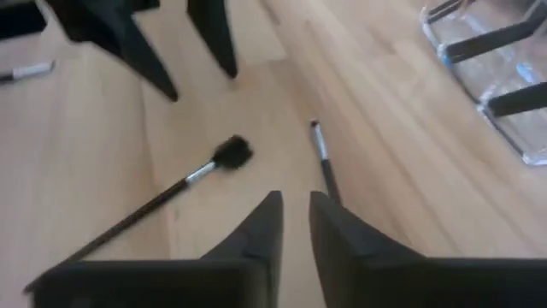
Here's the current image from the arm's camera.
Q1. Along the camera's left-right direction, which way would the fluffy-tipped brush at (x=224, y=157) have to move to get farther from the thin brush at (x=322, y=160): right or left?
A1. Left.

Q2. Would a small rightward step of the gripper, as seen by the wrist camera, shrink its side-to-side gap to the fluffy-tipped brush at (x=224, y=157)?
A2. No.

